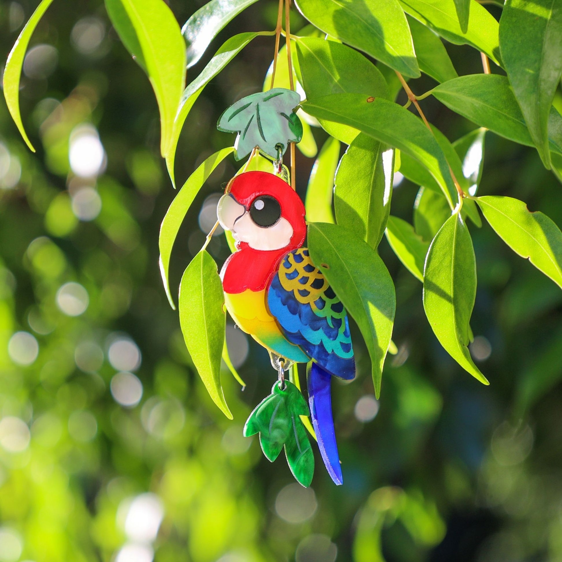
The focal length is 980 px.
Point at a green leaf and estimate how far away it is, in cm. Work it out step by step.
Pixel: (357, 286)
Opposite edges: (328, 224), (379, 394)
Span in the image = sqrt((379 - 328)**2 + (394 - 224)**2) = 177 px
Real span ~ 3.3 cm
Distance from the camera = focal length * real span / span in the image = 980 * 3.3 / 177 = 18.3 cm
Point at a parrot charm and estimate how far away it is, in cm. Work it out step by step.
Pixel: (284, 295)
Opposite edges: (241, 174), (340, 481)
Span in the image = sqrt((340 - 241)**2 + (481 - 174)**2) = 323 px
Real span ~ 6.5 cm
Distance from the camera = focal length * real span / span in the image = 980 * 6.5 / 323 = 19.7 cm
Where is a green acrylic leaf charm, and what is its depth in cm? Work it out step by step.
Pixel: (284, 430)
Opposite edges: (272, 387), (305, 487)
Span in the image = sqrt((305 - 272)**2 + (487 - 387)**2) = 105 px
Real span ~ 2.2 cm
Distance from the camera = focal length * real span / span in the image = 980 * 2.2 / 105 = 20.5 cm
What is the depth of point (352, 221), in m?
0.198
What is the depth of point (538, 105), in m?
0.175
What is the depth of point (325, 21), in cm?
19.0
